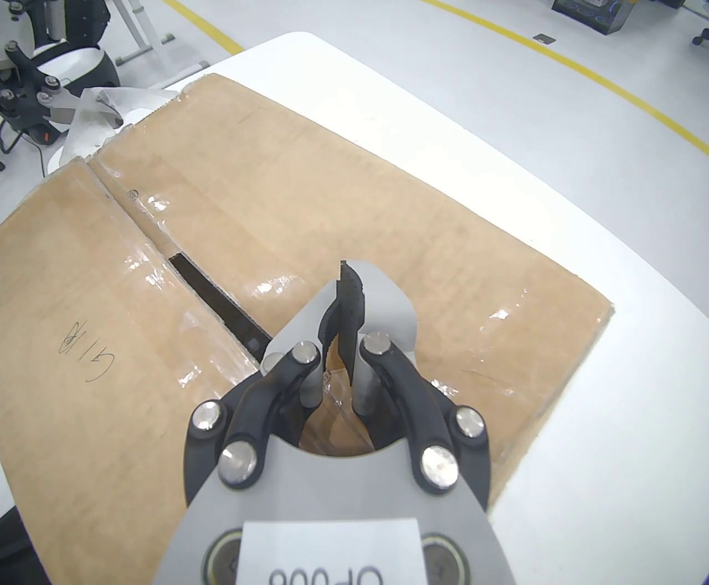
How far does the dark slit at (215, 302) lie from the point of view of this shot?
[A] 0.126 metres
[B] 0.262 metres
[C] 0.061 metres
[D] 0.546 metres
A
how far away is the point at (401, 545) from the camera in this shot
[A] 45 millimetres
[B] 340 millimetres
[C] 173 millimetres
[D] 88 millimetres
A
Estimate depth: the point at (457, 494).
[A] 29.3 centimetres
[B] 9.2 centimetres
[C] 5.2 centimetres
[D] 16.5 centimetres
C
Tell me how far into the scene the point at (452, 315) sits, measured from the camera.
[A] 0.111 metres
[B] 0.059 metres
A
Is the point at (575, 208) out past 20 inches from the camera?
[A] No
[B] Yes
A
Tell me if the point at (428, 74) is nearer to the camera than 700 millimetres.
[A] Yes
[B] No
B
